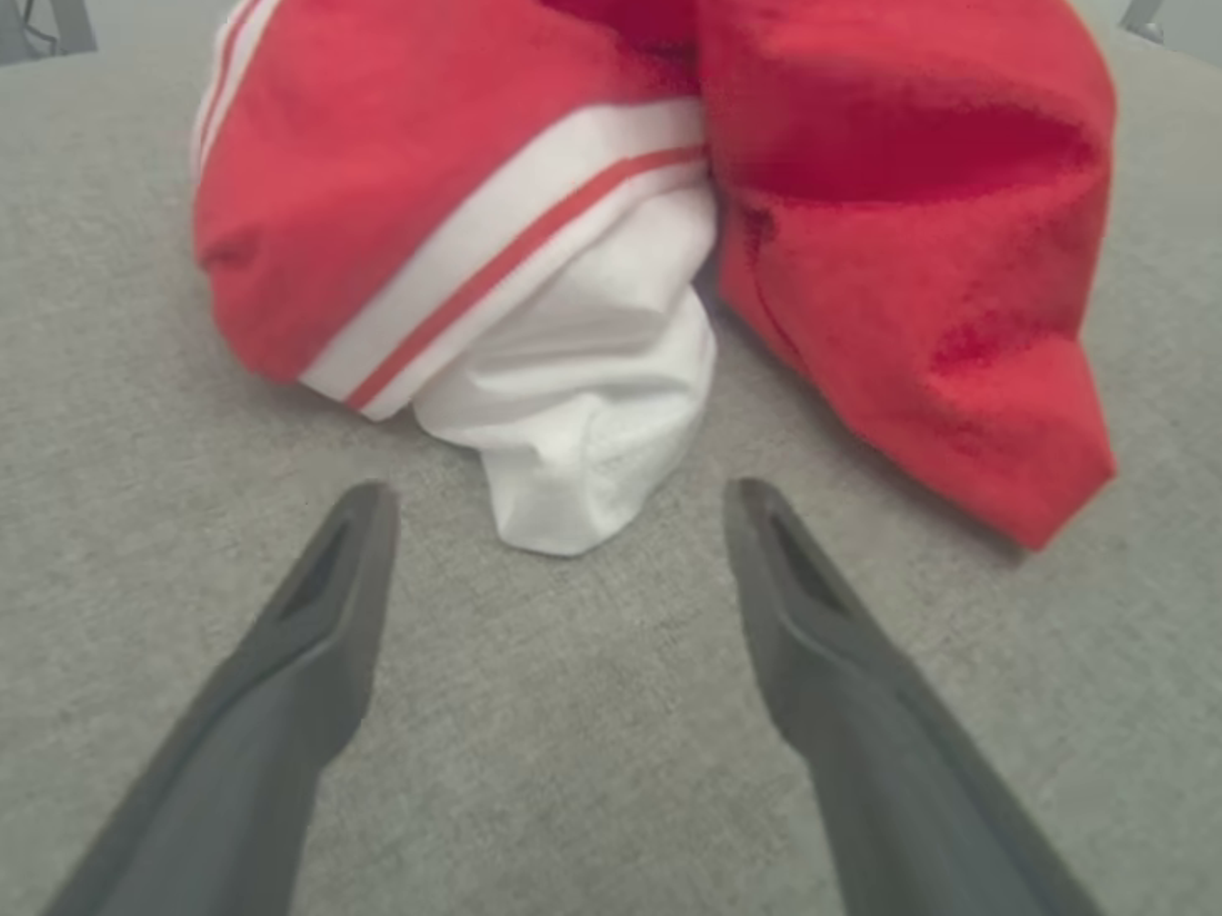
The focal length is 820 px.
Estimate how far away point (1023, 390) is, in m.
0.146
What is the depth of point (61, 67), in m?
0.263
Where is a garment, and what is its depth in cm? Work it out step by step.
Pixel: (642, 129)
Opposite edges: (196, 183), (1107, 183)
Apparent size = 1107 - 196 = 911 px
Real size ~ 15.8 cm
Distance from the camera = focal length * real size / apparent size = 820 * 15.8 / 911 = 14.2 cm
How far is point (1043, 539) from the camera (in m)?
0.150
